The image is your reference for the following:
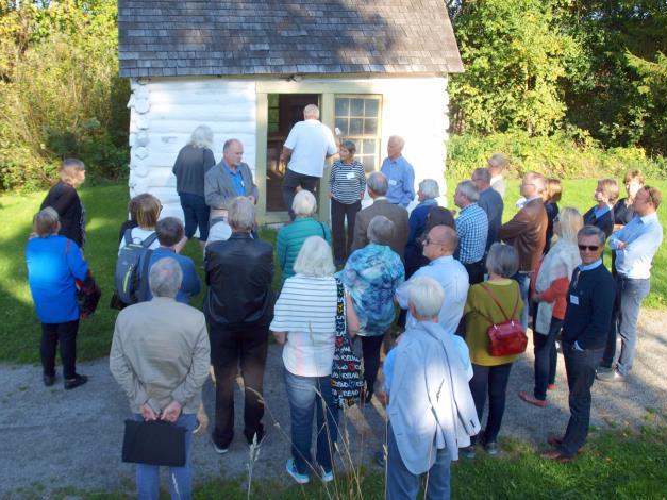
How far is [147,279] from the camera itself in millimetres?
5151

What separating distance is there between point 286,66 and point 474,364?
6.98m

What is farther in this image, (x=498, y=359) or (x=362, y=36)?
(x=362, y=36)

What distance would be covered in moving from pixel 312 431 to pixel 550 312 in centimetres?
228

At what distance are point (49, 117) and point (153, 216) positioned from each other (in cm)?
1292

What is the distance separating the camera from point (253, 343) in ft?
16.8

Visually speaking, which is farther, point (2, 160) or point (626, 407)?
point (2, 160)

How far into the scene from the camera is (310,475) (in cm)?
500

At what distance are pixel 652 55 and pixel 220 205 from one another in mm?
19446

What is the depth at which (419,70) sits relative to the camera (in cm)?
1132

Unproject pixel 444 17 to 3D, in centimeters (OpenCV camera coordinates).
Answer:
(193, -406, 1222)

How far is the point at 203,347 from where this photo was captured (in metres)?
4.16

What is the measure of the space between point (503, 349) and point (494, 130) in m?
19.0

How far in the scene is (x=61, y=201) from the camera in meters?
7.23

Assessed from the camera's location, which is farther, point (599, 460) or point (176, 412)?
point (599, 460)

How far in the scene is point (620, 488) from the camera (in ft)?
15.8

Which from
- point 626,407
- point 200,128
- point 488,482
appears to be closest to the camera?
point 488,482

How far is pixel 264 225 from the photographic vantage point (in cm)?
1145

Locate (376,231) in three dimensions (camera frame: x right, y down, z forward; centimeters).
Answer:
(33, -14, 536)

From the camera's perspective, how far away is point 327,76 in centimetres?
1117

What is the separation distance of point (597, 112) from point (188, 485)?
22.6 meters

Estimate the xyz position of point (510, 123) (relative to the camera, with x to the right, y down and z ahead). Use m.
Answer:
(5.63, -4.02, 22.30)

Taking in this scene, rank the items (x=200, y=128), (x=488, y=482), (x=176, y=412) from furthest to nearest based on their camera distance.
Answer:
(x=200, y=128), (x=488, y=482), (x=176, y=412)
